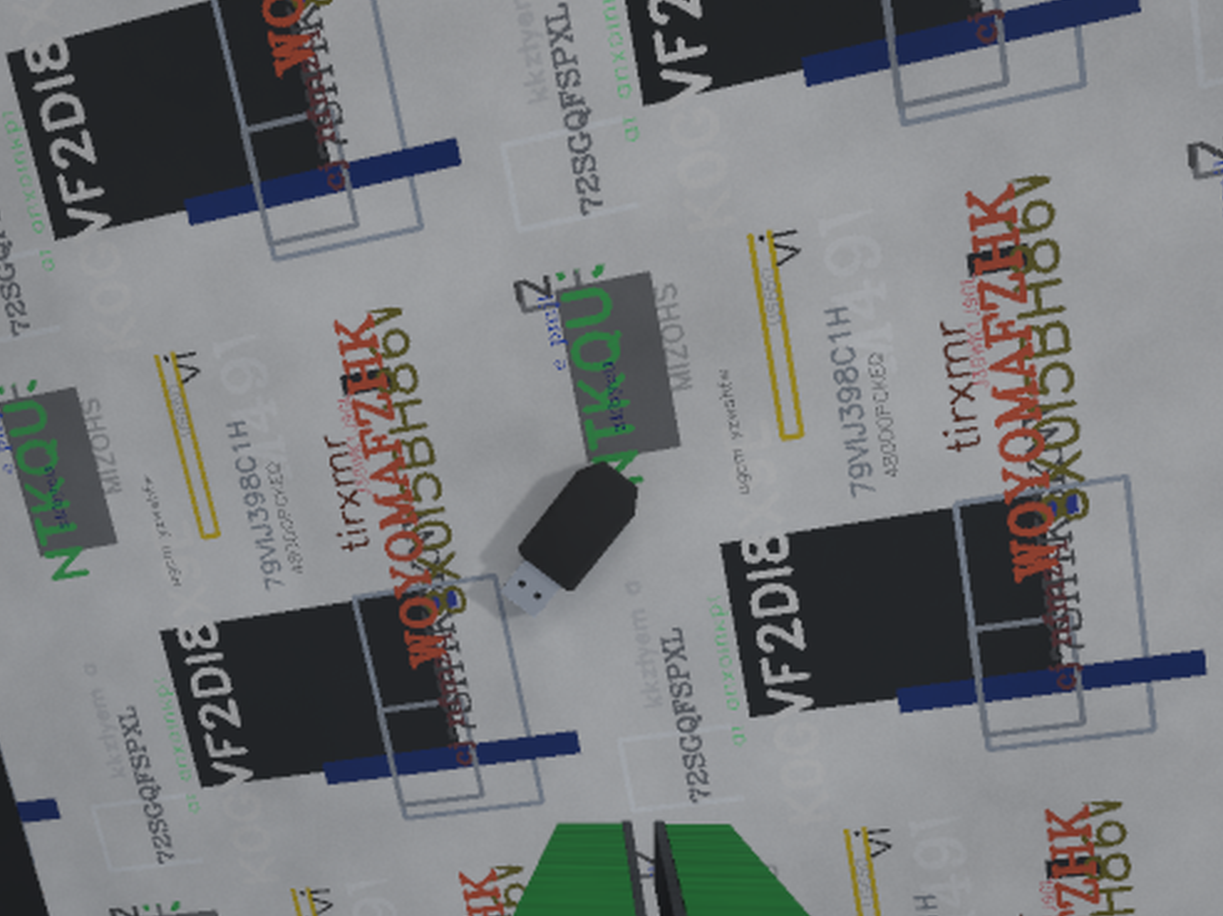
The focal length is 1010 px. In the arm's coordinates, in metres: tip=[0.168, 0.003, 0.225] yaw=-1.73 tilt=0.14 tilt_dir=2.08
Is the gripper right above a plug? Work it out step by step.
Plug: at (571, 534)
Where the gripper would land: (661, 525)
Error right in the picture ≈ -0.023 m
Error up in the picture ≈ -0.002 m
Picture right, in the arm's axes = (cos(yaw), sin(yaw)) = (cos(-1.73), sin(-1.73)) = (-0.159, -0.987)
Picture up, in the arm's axes = (-sin(yaw), cos(yaw)) = (0.987, -0.159)
Move = error right × picture right + error up × picture up = -0.023 × (-0.159, -0.987) + (-0.002) × (0.987, -0.159) = (0.002, 0.023) m
Target = tip + move = (0.168, 0.003) + (0.002, 0.023) = (0.170, 0.026) m
Length of the move = √(0.002² + 0.023²) = 0.023 m
Lined up (within 0.02 m)? 0.023 ≥ 0.02, so no
